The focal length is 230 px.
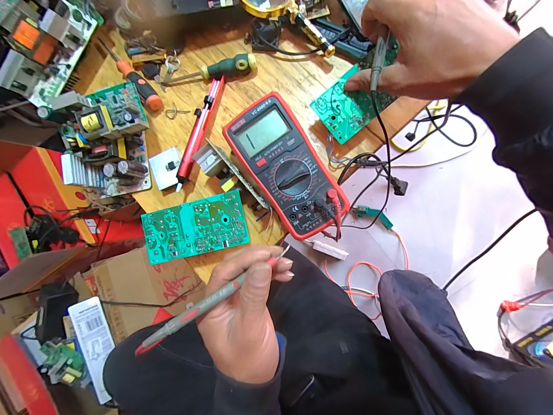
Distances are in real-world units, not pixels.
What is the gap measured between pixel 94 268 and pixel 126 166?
401mm

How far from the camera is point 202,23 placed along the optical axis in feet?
1.181

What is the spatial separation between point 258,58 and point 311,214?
9.87 inches

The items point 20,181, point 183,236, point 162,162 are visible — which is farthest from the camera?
point 20,181

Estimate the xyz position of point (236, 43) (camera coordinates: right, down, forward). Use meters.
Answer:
(-0.063, -0.252, 0.360)

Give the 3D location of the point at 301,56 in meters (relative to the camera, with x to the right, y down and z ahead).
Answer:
(0.037, -0.222, 0.345)

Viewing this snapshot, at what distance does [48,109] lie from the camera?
0.309 m

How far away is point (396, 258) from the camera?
0.823m

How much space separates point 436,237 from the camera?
80.3 cm

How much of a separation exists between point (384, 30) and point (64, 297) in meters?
0.917

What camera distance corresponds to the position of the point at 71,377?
1.773 ft

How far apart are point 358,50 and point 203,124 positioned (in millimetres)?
239

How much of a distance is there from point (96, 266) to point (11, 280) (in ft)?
0.923

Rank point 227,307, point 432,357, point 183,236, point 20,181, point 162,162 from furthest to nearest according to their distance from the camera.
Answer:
point 20,181, point 162,162, point 183,236, point 432,357, point 227,307

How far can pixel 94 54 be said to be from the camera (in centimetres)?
40.3

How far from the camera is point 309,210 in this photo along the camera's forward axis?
0.989 ft

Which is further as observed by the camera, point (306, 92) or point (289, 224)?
point (306, 92)

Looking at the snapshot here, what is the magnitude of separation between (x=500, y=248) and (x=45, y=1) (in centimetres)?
127.9

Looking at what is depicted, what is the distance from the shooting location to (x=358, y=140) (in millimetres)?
329

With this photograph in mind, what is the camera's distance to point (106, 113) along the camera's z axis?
1.051 feet

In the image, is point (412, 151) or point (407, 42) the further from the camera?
point (412, 151)

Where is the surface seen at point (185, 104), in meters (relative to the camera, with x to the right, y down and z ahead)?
(-0.145, -0.165, 0.373)

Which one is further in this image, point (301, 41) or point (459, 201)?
point (459, 201)
